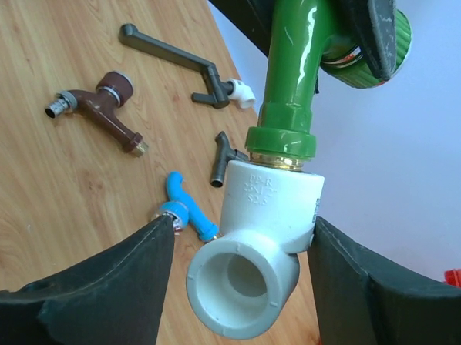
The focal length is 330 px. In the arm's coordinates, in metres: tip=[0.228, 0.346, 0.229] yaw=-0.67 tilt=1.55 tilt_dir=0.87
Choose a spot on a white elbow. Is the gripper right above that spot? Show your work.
White elbow: at (262, 231)
Where the gripper would land: (225, 222)
Offset right in the image ≈ -0.012 m, after correcting for the viewing angle (in raw pixels, the point is right of the landing spot)
Offset up in the image ≈ -0.021 m
Image right, in the arm's axes = (cos(yaw), sin(yaw)) = (cos(-0.67), sin(-0.67)) = (0.784, -0.621)
Image up, in the arm's axes = (-sin(yaw), cos(yaw)) = (0.621, 0.784)
Move = offset right × image right + offset up × image up = -0.012 × (0.784, -0.621) + (-0.021) × (0.621, 0.784) = (-0.022, -0.009) m
Goal = tip + move = (0.228, 0.346) + (-0.022, -0.009) = (0.206, 0.337) m
Distance to move = √((-0.022)² + (-0.009)²) = 0.024 m
Lined up (within 0.02 m)? 0.024 ≥ 0.02, so no
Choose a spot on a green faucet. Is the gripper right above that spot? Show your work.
Green faucet: at (293, 69)
Where the gripper would land: (225, 222)
Offset right in the image ≈ -0.030 m, after correcting for the viewing angle (in raw pixels, the point is right of the landing spot)
Offset up in the image ≈ 0.025 m
Image right, in the arm's axes = (cos(yaw), sin(yaw)) = (cos(-0.67), sin(-0.67)) = (0.784, -0.621)
Image up, in the arm's axes = (-sin(yaw), cos(yaw)) = (0.621, 0.784)
Move = offset right × image right + offset up × image up = -0.030 × (0.784, -0.621) + 0.025 × (0.621, 0.784) = (-0.008, 0.038) m
Goal = tip + move = (0.228, 0.346) + (-0.008, 0.038) = (0.220, 0.384) m
Distance to move = √((-0.008)² + 0.038²) = 0.039 m
Lined up (within 0.02 m)? 0.039 ≥ 0.02, so no
